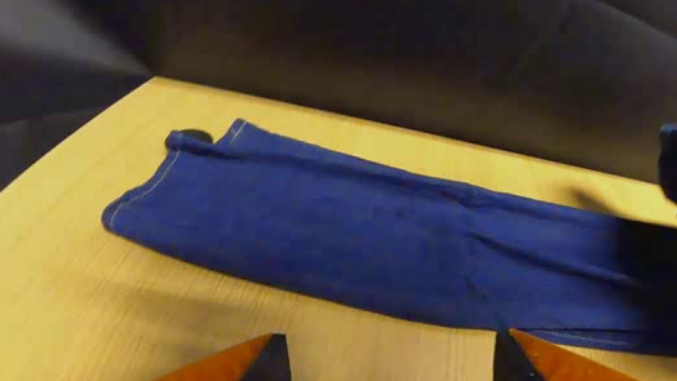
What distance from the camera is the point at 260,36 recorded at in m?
0.42

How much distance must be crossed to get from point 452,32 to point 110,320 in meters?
0.42

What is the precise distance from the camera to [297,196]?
38.1 centimetres

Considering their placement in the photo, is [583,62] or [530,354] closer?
[530,354]

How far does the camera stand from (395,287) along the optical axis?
31.3 cm

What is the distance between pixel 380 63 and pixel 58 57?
431 mm

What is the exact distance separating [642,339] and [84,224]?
507 mm

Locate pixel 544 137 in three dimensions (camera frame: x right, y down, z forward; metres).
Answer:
(0.256, -0.072, 0.465)

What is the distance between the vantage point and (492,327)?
0.943 ft

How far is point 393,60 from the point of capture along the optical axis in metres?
0.42

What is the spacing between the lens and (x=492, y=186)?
0.45m

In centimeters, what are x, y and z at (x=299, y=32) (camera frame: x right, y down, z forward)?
(-4.6, -18.9, 41.0)

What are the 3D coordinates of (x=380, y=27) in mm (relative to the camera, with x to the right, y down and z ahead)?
(39, -185, 383)

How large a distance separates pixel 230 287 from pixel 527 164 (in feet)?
1.30

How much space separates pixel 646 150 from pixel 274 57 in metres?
0.49

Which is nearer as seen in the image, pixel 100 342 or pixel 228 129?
pixel 100 342

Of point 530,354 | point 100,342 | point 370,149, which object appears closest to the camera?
point 530,354

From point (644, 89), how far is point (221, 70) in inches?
19.91

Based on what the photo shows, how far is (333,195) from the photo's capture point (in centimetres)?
38.7

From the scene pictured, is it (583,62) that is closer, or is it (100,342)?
(100,342)

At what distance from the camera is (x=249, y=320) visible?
28.2 centimetres

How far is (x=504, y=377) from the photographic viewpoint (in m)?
0.13

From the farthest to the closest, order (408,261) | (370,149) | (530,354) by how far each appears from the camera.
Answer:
(370,149) → (408,261) → (530,354)
